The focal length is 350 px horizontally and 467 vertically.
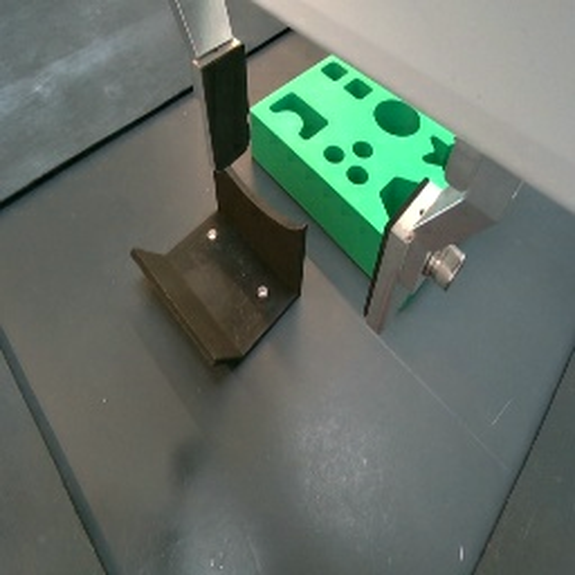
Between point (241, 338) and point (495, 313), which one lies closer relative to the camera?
point (241, 338)

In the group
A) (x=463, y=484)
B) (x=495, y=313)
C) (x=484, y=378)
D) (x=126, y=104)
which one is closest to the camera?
(x=463, y=484)

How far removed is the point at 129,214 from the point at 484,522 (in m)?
0.396

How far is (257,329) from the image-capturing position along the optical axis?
32.1 cm

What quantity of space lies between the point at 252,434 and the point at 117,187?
27.2cm

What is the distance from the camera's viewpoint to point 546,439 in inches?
10.80

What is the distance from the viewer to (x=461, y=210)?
9.5 centimetres

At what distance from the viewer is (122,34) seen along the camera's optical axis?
442 millimetres

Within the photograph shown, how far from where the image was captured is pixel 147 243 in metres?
0.371

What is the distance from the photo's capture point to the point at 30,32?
0.396 m

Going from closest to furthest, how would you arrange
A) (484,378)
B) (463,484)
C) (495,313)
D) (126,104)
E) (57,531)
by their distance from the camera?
1. (57,531)
2. (463,484)
3. (484,378)
4. (495,313)
5. (126,104)

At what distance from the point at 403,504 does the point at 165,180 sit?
35.0cm

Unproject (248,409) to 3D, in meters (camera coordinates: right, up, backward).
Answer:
(-0.027, -0.077, -0.294)

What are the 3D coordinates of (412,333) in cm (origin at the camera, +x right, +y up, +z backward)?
(12.4, -3.3, -33.0)

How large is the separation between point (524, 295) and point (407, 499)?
0.208 meters

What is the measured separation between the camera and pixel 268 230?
32.3 centimetres

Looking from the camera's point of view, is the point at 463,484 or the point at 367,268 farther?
the point at 367,268

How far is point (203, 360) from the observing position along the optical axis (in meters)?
0.314

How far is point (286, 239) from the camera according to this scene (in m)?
0.306

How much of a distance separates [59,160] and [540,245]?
0.554m

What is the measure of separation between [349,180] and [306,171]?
45mm

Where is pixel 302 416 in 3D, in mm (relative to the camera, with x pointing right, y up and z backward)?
(18, -81, -293)

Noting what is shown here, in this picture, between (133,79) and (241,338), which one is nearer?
(241,338)
